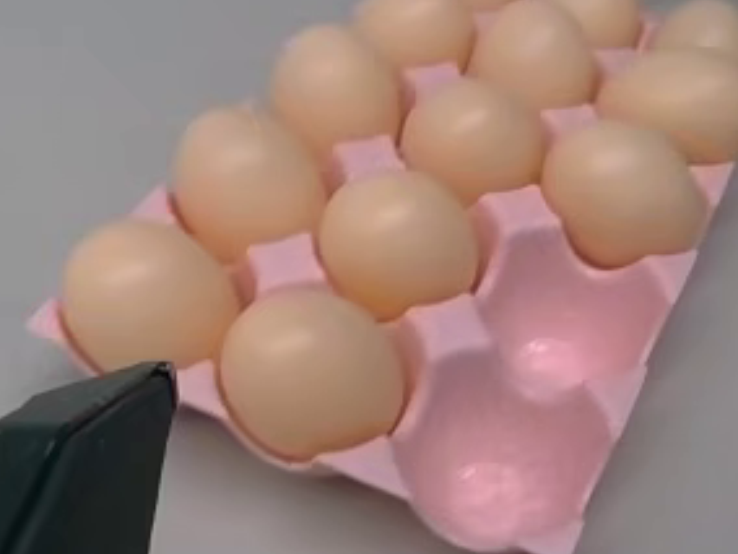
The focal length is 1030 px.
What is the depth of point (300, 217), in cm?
25.6
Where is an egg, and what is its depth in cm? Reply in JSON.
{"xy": [307, 365], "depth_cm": 21.4}
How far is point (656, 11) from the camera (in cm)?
41.2
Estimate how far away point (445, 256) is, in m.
0.25
